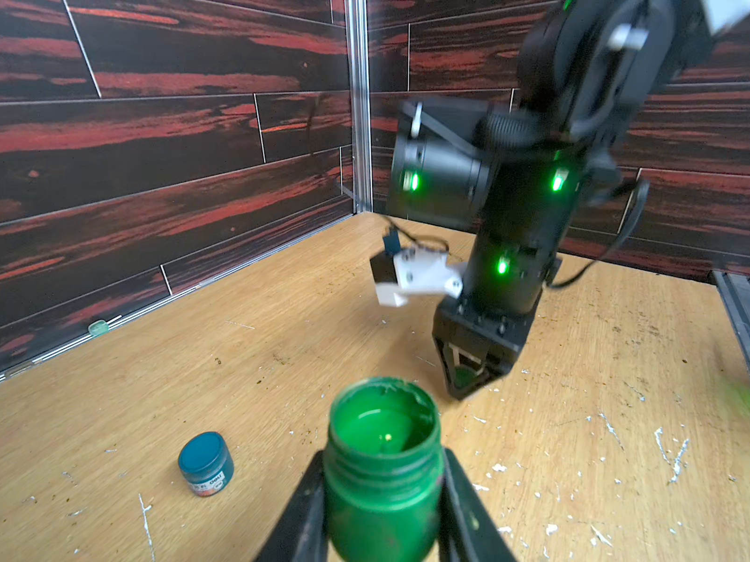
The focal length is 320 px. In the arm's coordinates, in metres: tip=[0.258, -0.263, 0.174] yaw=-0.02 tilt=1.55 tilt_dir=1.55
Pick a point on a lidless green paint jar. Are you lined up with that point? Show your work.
Lidless green paint jar: pixel (383, 461)
Going straight down, the gripper lands at: (378, 462)
Offset right in the picture ≈ 0.002 m
Offset up in the picture ≈ -0.019 m
Picture right, in the arm's axes = (cos(yaw), sin(yaw)) = (cos(-0.02), sin(-0.02)) = (1.000, -0.020)
Picture up, in the arm's axes = (-sin(yaw), cos(yaw)) = (0.020, 1.000)
Move = offset right × picture right + offset up × picture up = 0.002 × (1.000, -0.020) + (-0.019) × (0.020, 1.000) = (0.002, -0.019) m
Goal = tip + move = (0.258, -0.263) + (0.002, -0.019) = (0.260, -0.282) m
Length of the move = √(0.002² + (-0.019)²) = 0.019 m
Lined up (within 0.02 m)? 0.019 < 0.02, so yes
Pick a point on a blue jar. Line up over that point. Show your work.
Blue jar: pixel (205, 461)
Going straight down, the gripper lands at: (378, 462)
Offset right in the picture ≈ -0.135 m
Offset up in the picture ≈ 0.089 m
Picture right, in the arm's axes = (cos(yaw), sin(yaw)) = (cos(-0.02), sin(-0.02)) = (1.000, -0.020)
Picture up, in the arm's axes = (-sin(yaw), cos(yaw)) = (0.020, 1.000)
Move = offset right × picture right + offset up × picture up = -0.135 × (1.000, -0.020) + 0.089 × (0.020, 1.000) = (-0.133, 0.092) m
Goal = tip + move = (0.258, -0.263) + (-0.133, 0.092) = (0.125, -0.171) m
Length of the move = √((-0.133)² + 0.092²) = 0.162 m
Lined up already (within 0.02 m)? 0.162 ≥ 0.02, so no
